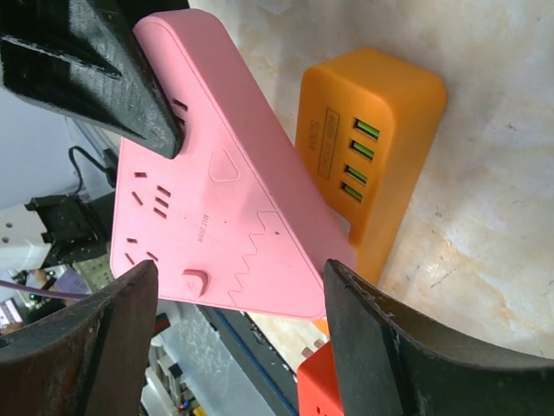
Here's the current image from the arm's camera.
Which is closest to the camera between the point at [290, 333] and the point at [237, 321]?
point at [290, 333]
Quick sanity check: the point at [548, 79] more than 0.06 m out from the camera?
Yes
depth of the point at [224, 46]
Use m. No need to be exact. Leave out the unit.
0.15
How far from the camera would you say the point at [250, 158] is? Use m. No need to be exact. Leave out the unit.
0.14
What's the straight distance from the point at [224, 46] over to the point at [290, 333]? Use m. No need to be exact. Leave out the unit.
0.28
Let me know the depth of the point at [183, 237]. Use m. No need to be exact. Leave out the unit.
0.18
Camera distance of the point at [515, 224]? Use m. No need to be exact. Leave out the unit.
0.16
